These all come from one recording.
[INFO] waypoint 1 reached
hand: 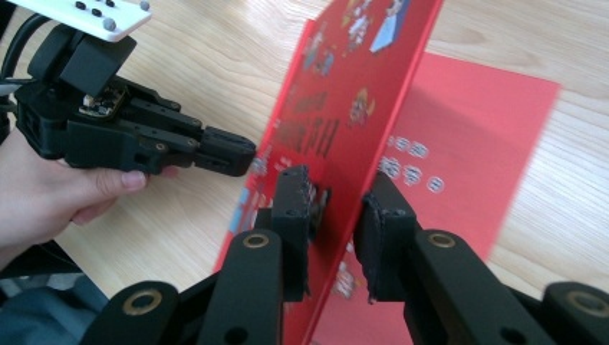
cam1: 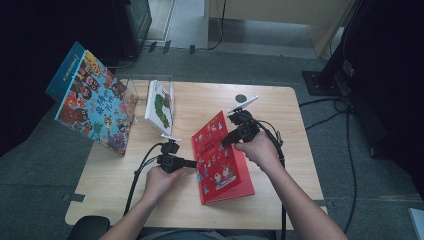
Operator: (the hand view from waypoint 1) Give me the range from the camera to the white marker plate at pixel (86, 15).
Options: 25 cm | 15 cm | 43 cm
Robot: 15 cm
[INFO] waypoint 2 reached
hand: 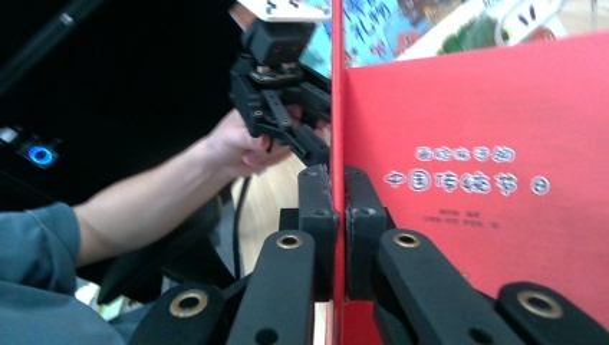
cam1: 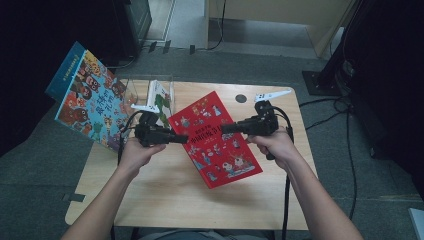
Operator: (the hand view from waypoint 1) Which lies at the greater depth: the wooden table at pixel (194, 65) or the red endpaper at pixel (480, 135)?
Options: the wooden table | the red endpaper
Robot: the wooden table
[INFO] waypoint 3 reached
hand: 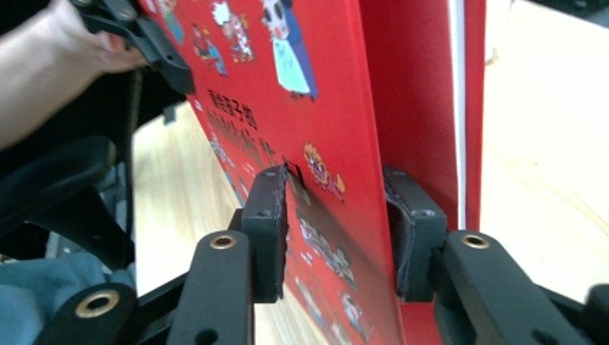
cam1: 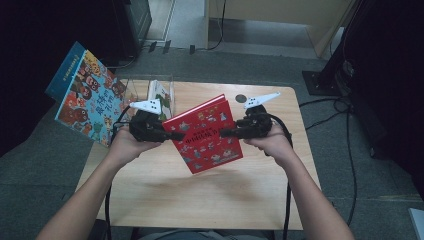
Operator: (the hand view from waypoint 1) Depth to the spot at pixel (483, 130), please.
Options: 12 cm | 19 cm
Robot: 19 cm
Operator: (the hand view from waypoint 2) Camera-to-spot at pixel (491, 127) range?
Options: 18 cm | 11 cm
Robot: 18 cm
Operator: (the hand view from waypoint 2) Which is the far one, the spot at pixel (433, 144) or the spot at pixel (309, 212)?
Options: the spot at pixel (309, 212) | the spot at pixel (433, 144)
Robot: the spot at pixel (433, 144)
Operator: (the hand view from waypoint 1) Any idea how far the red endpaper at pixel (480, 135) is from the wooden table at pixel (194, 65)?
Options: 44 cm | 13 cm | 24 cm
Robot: 24 cm
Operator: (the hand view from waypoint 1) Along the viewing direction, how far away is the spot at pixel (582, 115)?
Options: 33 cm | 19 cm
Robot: 19 cm
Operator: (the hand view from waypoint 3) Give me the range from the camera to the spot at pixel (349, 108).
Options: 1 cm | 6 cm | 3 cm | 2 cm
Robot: 6 cm
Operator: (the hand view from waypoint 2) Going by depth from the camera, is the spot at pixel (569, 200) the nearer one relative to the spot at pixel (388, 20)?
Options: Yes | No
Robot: Yes
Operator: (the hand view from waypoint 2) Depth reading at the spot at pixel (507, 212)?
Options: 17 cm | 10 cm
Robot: 17 cm
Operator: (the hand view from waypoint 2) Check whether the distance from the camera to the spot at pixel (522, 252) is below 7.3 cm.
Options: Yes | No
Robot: No
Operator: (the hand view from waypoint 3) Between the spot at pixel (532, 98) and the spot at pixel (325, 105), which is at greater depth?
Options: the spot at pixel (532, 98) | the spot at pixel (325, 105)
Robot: the spot at pixel (532, 98)
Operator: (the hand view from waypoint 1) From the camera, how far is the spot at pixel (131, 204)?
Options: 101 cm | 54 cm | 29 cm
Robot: 29 cm
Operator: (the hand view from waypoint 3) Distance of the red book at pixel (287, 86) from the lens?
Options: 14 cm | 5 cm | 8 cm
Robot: 8 cm
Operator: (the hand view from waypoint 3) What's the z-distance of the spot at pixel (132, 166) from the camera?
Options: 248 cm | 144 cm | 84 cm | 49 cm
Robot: 49 cm
